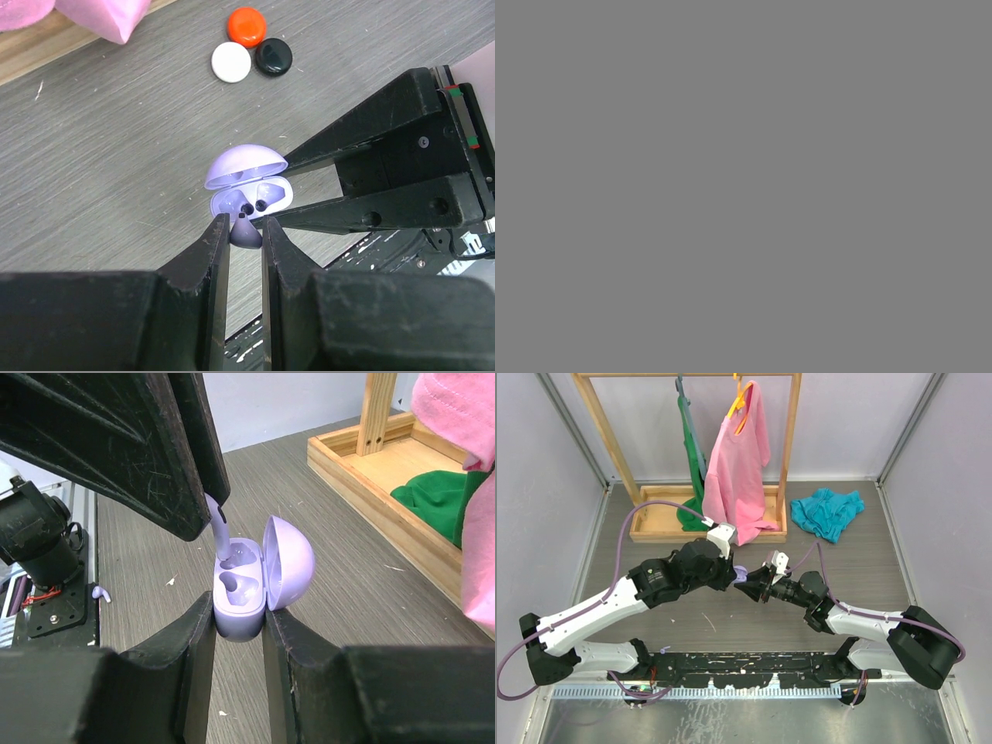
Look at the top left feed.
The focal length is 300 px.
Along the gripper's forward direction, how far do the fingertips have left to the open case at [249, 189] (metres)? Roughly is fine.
0.03 m
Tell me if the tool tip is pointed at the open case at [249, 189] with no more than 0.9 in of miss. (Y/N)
Y
